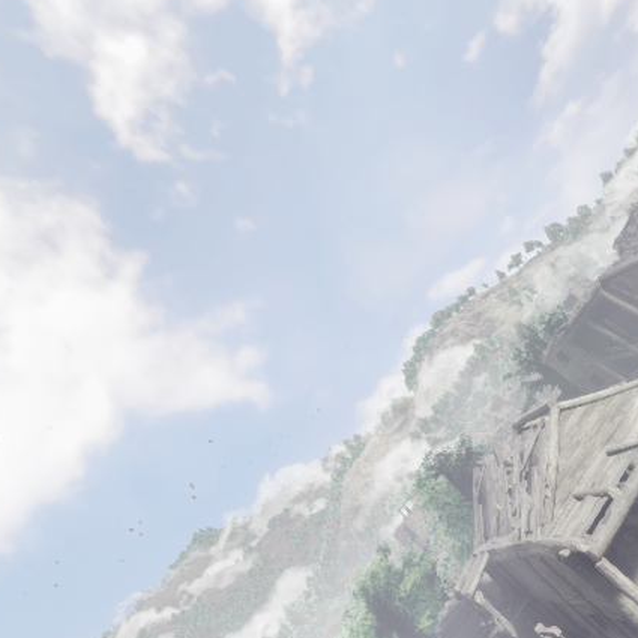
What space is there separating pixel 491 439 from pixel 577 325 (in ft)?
141

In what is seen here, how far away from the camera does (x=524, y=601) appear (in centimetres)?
2358

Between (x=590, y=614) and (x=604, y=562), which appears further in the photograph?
(x=590, y=614)

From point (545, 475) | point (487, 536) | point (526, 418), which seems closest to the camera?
point (545, 475)

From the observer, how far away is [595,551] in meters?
14.0

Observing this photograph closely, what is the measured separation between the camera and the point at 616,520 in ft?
47.0

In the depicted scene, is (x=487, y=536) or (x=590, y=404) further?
(x=487, y=536)

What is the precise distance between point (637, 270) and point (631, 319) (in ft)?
11.3

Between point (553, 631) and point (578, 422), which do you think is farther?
point (578, 422)

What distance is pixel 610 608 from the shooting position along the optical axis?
15.4m

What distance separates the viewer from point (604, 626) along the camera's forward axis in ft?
57.6

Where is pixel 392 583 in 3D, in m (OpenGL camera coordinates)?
(5.88, -20.62, -35.13)

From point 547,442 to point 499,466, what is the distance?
8.02m

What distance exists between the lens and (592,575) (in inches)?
598

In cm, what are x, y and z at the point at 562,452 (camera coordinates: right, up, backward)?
(975, -537, -1779)

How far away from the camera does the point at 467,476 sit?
119 feet

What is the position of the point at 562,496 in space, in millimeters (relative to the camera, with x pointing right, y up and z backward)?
(9431, -6865, -17069)

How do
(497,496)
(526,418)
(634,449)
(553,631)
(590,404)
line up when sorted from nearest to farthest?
1. (553,631)
2. (634,449)
3. (590,404)
4. (526,418)
5. (497,496)

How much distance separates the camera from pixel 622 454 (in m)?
16.5

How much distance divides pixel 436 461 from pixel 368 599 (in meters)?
12.0

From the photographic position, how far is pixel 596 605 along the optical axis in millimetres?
16603

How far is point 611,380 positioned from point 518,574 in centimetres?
1707

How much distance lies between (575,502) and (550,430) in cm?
286
